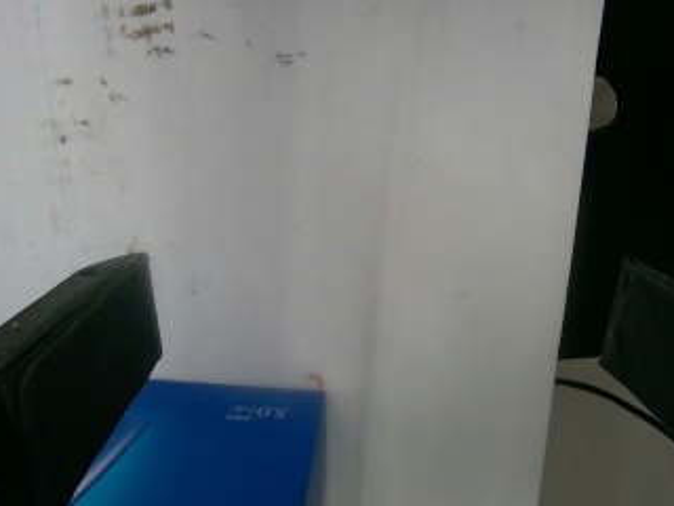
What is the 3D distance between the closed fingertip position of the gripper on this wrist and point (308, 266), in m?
0.159

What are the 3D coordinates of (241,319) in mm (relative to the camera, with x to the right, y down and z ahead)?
(-59, 41, 281)

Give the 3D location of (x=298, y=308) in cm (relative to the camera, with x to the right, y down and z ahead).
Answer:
(-2.4, 3.4, 27.7)

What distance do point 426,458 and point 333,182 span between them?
0.610ft

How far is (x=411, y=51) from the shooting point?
0.789 feet

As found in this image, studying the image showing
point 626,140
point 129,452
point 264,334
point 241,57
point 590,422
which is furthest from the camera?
point 590,422

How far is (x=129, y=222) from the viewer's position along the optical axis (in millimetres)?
272

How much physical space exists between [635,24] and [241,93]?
0.332 m

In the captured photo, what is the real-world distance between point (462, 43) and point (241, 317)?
19.9 centimetres

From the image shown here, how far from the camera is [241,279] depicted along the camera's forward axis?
0.904ft

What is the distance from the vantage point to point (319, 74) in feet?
0.807

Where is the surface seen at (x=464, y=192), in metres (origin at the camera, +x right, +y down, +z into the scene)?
(0.071, -0.033, 0.255)

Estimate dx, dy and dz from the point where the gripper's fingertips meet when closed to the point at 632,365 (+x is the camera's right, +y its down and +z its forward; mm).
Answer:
(45, 13, -30)

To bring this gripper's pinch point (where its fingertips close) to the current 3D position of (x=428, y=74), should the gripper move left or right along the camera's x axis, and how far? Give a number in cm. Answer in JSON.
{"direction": "right", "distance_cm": 3.9}

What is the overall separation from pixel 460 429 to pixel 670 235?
23.9 centimetres

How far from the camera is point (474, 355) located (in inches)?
10.86

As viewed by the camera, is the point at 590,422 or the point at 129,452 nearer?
the point at 129,452

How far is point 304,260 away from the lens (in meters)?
0.270

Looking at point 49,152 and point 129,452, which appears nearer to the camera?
point 129,452

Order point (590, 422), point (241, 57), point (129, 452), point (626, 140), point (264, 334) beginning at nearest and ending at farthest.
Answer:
point (129, 452) < point (241, 57) < point (264, 334) < point (626, 140) < point (590, 422)

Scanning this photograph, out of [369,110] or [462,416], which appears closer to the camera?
[369,110]

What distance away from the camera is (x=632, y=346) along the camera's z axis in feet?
0.274

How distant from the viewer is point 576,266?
40.2 cm

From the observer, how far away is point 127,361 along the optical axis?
0.081 meters

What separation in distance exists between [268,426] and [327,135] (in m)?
0.162

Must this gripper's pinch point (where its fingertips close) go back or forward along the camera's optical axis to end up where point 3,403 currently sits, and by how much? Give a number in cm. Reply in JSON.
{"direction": "back", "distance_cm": 5.9}

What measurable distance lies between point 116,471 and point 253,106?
0.639 feet
